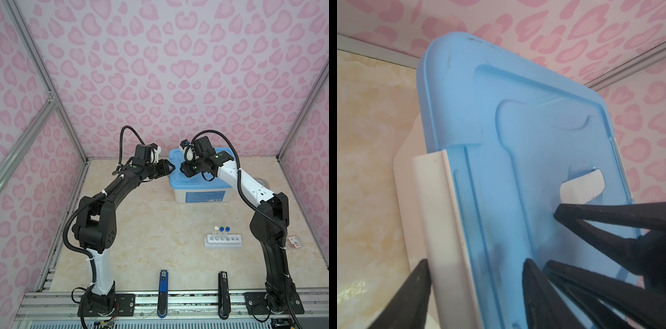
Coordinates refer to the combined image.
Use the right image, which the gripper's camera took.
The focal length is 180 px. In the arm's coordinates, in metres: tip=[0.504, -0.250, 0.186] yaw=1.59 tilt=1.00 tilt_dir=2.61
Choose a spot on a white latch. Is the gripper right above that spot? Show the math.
White latch: pixel (435, 213)
Spot straight below the gripper: (473, 270)
Offset right in the picture: about -0.026 m
Offset up in the picture: about 0.025 m
Picture right, in the arm's axes = (cos(yaw), sin(yaw)) = (cos(1.59), sin(1.59)) = (-0.019, 1.000)
Picture up, in the arm's axes = (-sin(yaw), cos(yaw)) = (-1.000, -0.019)
Move = offset right * picture right + offset up * picture up = -0.026 * (-0.019, 1.000) + 0.025 * (-1.000, -0.019) = (-0.025, -0.026) m
Target = tip + move = (0.504, -0.250) + (-0.025, -0.026) = (0.479, -0.276) m
Length of the move = sqrt((-0.025)^2 + (-0.026)^2) = 0.036 m
Lined up (within 0.02 m)? 0.036 >= 0.02, so no
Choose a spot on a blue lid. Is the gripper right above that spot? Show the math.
Blue lid: pixel (532, 128)
Spot straight below the gripper: (473, 270)
Offset right in the picture: about 0.054 m
Offset up in the picture: about 0.091 m
Picture right, in the arm's axes = (cos(yaw), sin(yaw)) = (cos(1.59), sin(1.59)) = (-0.019, 1.000)
Picture up, in the arm's axes = (-sin(yaw), cos(yaw)) = (-1.000, -0.019)
Move = offset right * picture right + offset up * picture up = 0.054 * (-0.019, 1.000) + 0.091 * (-1.000, -0.019) = (-0.092, 0.052) m
Target = tip + move = (0.504, -0.250) + (-0.092, 0.052) = (0.412, -0.198) m
Length of the move = sqrt((-0.092)^2 + 0.052^2) = 0.106 m
Lined up (within 0.02 m)? 0.106 >= 0.02, so no
